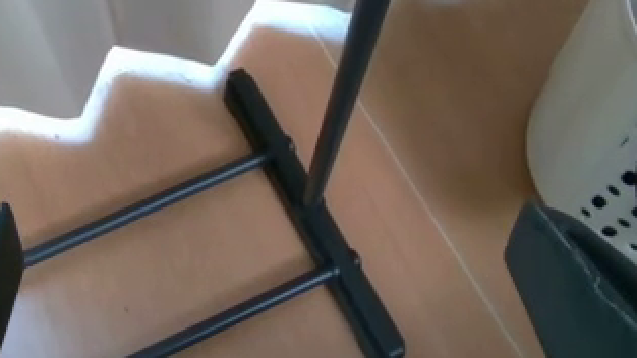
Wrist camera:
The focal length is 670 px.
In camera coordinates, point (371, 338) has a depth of 74.5 cm.
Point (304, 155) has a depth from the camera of 86.6 cm.
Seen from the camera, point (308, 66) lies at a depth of 93.3 cm.
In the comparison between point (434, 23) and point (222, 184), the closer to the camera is point (222, 184).
